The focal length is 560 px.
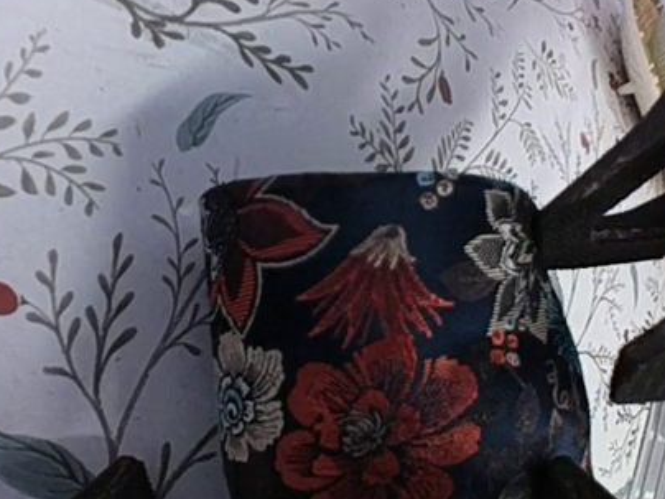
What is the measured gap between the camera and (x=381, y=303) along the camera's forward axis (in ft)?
0.276

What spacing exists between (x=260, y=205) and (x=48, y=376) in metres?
0.051

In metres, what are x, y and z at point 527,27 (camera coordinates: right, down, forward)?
(0.097, -0.109, 0.252)

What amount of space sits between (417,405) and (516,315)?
0.024 metres

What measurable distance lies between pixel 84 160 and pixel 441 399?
8.0 cm

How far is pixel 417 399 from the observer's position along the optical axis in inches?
3.25

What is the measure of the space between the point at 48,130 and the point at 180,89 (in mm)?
33

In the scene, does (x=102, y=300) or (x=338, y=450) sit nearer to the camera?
(x=338, y=450)

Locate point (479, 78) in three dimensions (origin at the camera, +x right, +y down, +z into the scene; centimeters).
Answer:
(5.8, -6.7, 20.8)

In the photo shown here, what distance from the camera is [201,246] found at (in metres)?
0.119

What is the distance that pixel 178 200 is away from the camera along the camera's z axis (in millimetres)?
117

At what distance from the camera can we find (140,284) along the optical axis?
4.26 inches

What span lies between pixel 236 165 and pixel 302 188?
0.145ft

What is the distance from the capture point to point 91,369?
0.099m

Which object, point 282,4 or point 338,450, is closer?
point 338,450

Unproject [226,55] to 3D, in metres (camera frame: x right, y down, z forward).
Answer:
(-0.026, -0.047, 0.130)

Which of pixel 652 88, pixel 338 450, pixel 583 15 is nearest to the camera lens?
pixel 338 450

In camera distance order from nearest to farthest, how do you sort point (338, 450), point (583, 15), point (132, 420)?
point (338, 450)
point (132, 420)
point (583, 15)

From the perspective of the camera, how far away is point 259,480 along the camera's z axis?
8.5cm

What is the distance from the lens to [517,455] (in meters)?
0.085

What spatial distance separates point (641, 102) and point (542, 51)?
0.115 metres

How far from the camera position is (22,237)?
93 millimetres
